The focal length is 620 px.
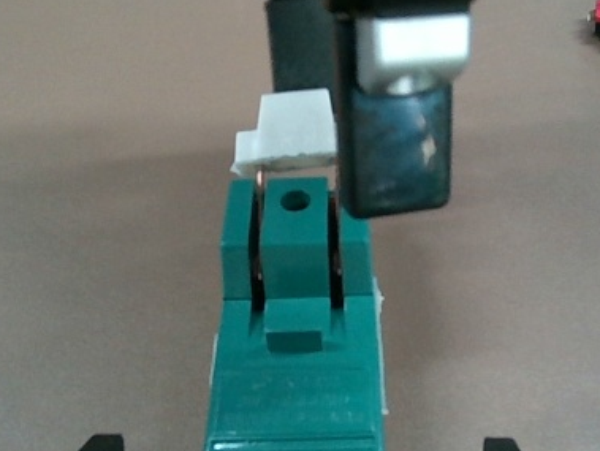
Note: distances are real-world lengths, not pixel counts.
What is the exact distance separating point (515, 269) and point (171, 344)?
4.71 inches

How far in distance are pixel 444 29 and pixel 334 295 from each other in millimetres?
90

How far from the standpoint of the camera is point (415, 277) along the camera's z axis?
0.212 meters

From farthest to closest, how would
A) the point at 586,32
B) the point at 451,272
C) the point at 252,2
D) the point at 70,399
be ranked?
the point at 252,2 > the point at 586,32 > the point at 451,272 > the point at 70,399

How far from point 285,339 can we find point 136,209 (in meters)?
0.116

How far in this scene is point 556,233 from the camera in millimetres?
220

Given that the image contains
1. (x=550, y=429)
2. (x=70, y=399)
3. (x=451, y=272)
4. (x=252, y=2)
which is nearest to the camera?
(x=550, y=429)

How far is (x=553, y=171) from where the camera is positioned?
0.798 feet

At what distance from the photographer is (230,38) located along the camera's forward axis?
0.336 metres

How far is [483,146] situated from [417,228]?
5.8cm

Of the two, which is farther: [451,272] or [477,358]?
[451,272]

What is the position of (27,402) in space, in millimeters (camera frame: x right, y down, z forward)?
(-83, 54, 191)

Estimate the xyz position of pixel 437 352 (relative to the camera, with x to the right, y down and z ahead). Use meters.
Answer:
(0.043, 0.040, 0.190)

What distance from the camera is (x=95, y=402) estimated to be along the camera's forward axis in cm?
18.9

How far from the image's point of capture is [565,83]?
285mm

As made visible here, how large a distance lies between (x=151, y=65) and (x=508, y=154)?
0.185 meters

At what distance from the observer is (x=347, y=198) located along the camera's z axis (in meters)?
0.120

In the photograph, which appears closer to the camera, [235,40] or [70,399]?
[70,399]

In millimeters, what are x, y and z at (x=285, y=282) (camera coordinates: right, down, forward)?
(-4, 16, 168)

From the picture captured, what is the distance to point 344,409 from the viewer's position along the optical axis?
146 millimetres

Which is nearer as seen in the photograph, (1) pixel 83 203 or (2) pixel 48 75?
(1) pixel 83 203

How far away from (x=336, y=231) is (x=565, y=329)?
8.3 centimetres

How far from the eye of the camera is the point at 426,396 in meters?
0.180
